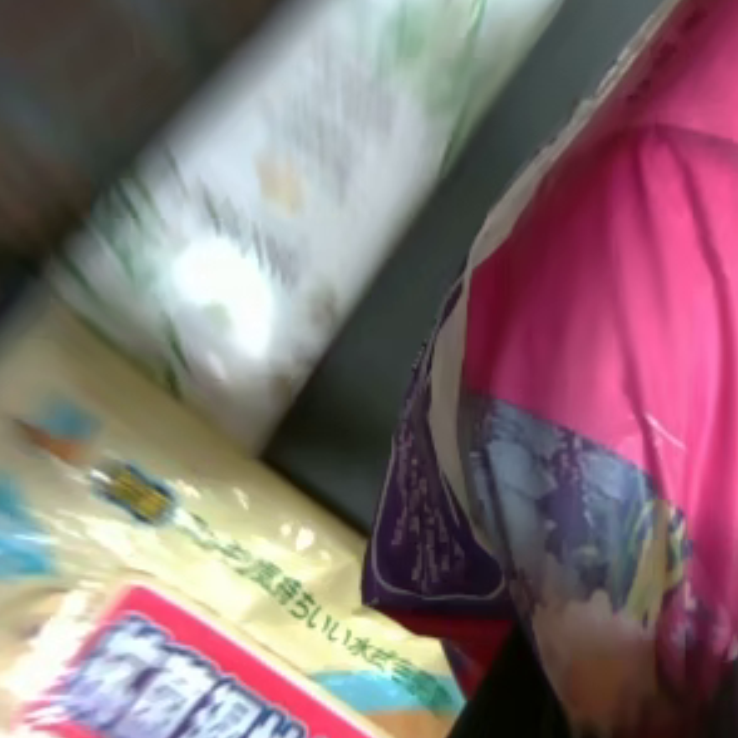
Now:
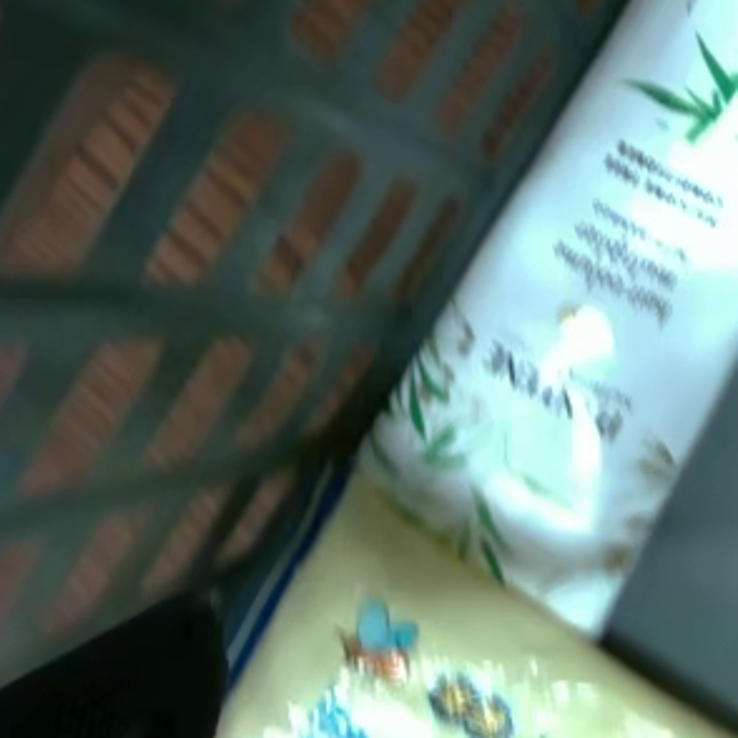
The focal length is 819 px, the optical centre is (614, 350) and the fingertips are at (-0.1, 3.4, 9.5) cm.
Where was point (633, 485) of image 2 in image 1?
[304, 328]
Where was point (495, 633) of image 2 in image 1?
[167, 437]
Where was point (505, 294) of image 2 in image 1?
[213, 145]
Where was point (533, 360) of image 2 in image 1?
[234, 210]
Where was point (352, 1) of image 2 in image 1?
out of view
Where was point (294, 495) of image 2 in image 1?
out of view
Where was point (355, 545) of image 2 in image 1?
[47, 353]
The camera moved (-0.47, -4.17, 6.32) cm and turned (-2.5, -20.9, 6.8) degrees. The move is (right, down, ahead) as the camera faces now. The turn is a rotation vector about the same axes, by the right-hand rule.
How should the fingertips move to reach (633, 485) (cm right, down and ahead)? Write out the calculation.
Match in image 1: (304, 328)
Lens distortion: small
With the camera's turn undone = (304, 328) rotated by (2.5, 20.9, -6.8) degrees = (613, 312)
Disparity in y = 312 − 485 = -173 px
Pixels from centre = 312 − 350 = -38 px
Depth = (focal length × move down − pixels from centre × move ahead) ÷ disparity = (819 × (-4.17) − (-38) × 6.32) ÷ (-173) = (-3415.23 − (-240.16)) ÷ (-173) = -3175.07 ÷ (-173) = 18.4 cm
Right of the camera = (x − centre x) × depth ÷ focal length = (633 − 614) × 18.4 ÷ 819 = 0.4 cm
Down from the camera = (y − centre y) × depth ÷ focal length = (485 − 350) × 18.4 ÷ 819 = 3.0 cm
Offset = (right, down, depth) − fingertips = (0.4, 3.0, 18.4) − (-0.1, 3.4, 9.5) = (0.5, -0.4, 8.9) cm
Would the fingertips close on that exact spot? no
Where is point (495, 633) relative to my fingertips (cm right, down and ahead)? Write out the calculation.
Match in image 1: (167, 437)
Lens distortion: small
With the camera's turn undone = (167, 437) rotated by (2.5, 20.9, -6.8) degrees = (513, 423)
Disparity in y = 423 − 633 = -210 px
Pixels from centre = 423 − 350 = 73 px
Depth = (focal length × move down − pixels from centre × move ahead) ÷ disparity = (819 × (-4.17) − 73 × 6.32) ÷ (-210) = (-3415.23 − 461.36) ÷ (-210) = -3876.59 ÷ (-210) = 18.5 cm
Right of the camera = (x − centre x) × depth ÷ focal length = (495 − 614) × 18.5 ÷ 819 = -2.7 cm
Down from the camera = (y − centre y) × depth ÷ focal length = (633 − 350) × 18.5 ÷ 819 = 6.4 cm
Offset = (right, down, depth) − fingertips = (-2.7, 6.4, 18.5) − (-0.1, 3.4, 9.5) = (-2.6, 3.0, 9.0) cm
Would the fingertips close on that exact spot? no
